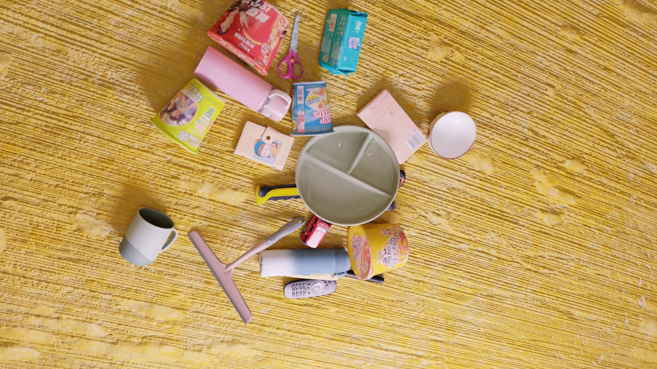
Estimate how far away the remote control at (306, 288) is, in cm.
118.9
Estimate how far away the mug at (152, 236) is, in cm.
103.4
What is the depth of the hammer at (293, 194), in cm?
108.2
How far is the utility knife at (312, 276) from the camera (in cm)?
117.3
